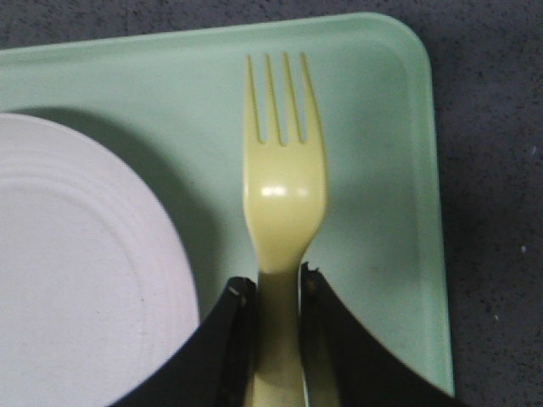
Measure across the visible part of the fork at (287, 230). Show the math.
True size ≈ 1.9 cm
Opposite edges: (249, 230), (316, 230)
Apparent size = 316 - 249 = 67 px
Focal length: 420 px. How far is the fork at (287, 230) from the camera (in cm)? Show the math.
Distance = focal length · true size / apparent size = 420 · 1.9 / 67 = 11.9 cm
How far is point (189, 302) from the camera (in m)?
0.20
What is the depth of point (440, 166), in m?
0.22
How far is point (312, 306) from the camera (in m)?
0.09
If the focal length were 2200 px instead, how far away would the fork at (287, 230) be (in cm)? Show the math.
Distance = focal length · true size / apparent size = 2200 · 1.9 / 67 = 62.4 cm
